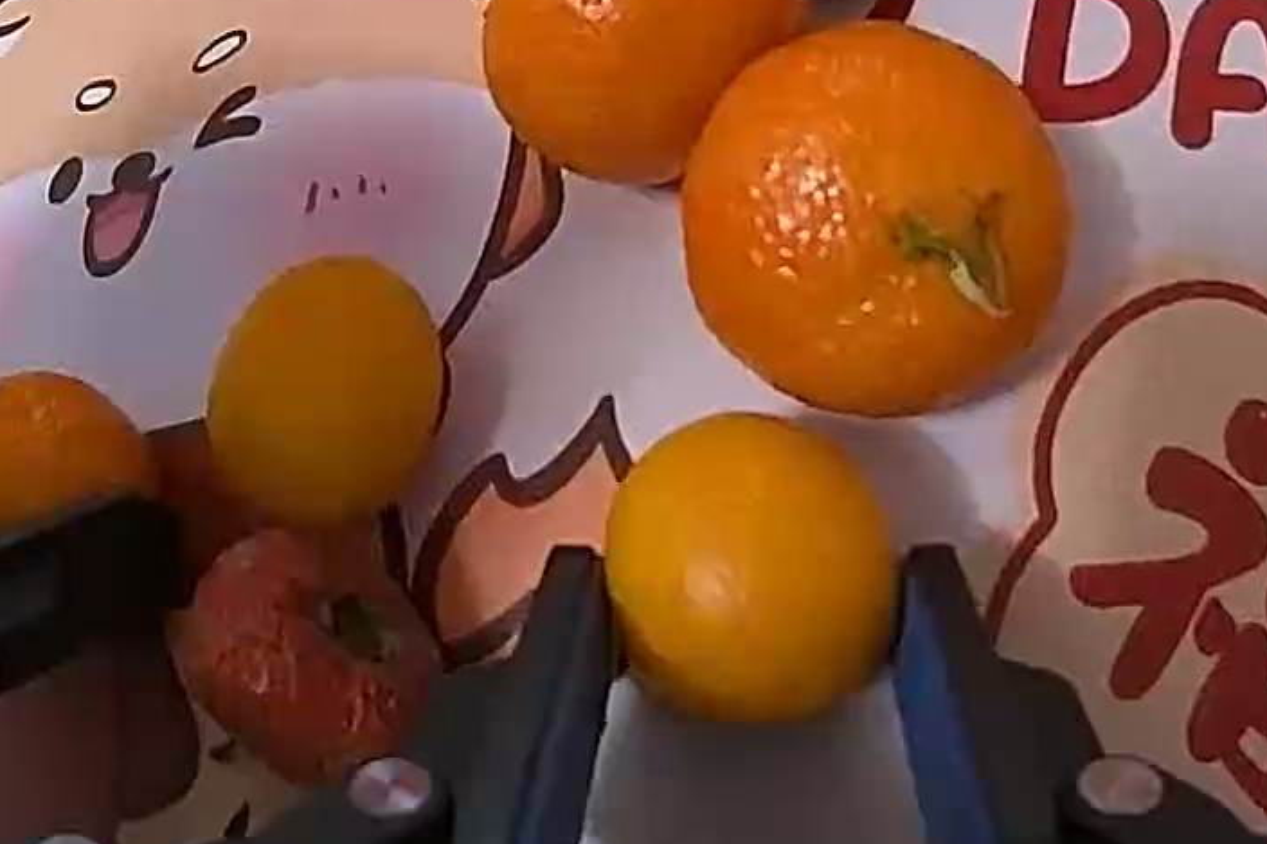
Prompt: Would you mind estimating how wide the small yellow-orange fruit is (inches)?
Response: 1.2 inches

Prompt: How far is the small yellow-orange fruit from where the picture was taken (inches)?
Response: 4.2 inches

